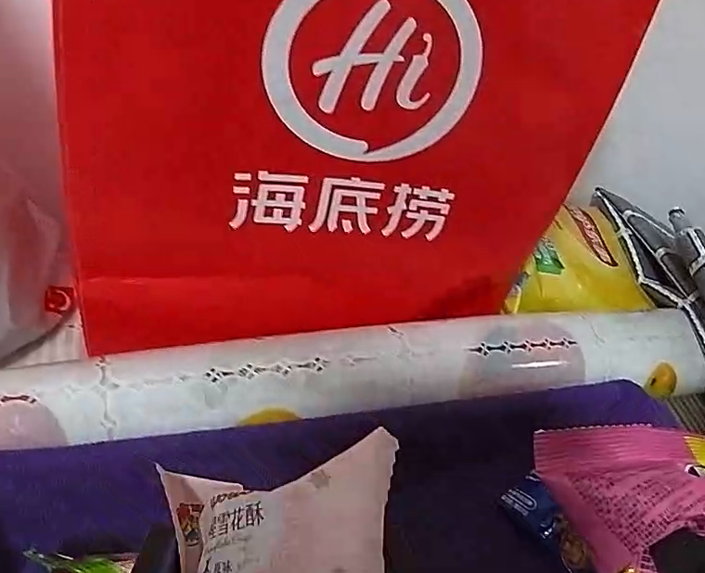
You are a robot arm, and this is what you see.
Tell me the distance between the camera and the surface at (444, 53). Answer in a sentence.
I'd say 8.0 inches.
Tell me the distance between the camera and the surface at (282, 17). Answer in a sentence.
I'd say 7.0 inches.
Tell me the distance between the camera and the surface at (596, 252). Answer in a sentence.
I'd say 14.6 inches.
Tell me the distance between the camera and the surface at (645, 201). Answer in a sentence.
I'd say 18.2 inches.
